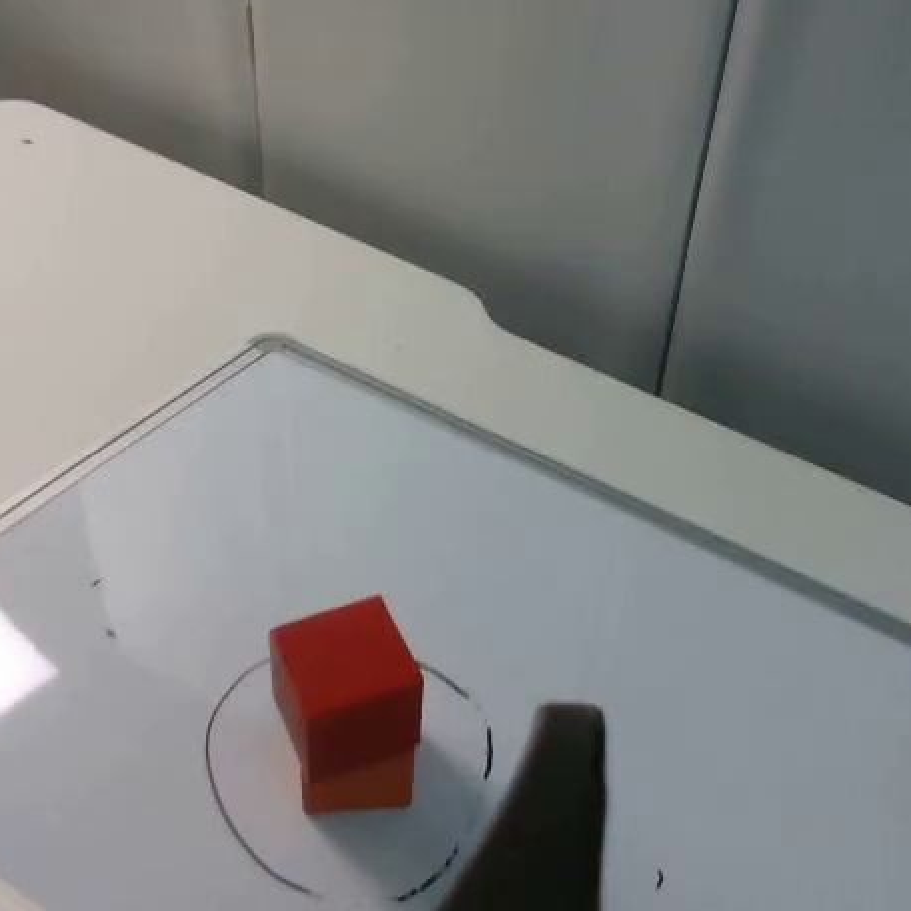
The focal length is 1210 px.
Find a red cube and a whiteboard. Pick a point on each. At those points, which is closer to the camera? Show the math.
Red cube: at (346, 672), depth: about 48.9 cm
Whiteboard: at (808, 756), depth: about 61.0 cm
Comparison: 48.9 < 61.0
Closer to the camera: red cube
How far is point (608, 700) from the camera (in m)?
0.62
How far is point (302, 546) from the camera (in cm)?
67.8
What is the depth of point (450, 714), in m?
0.60
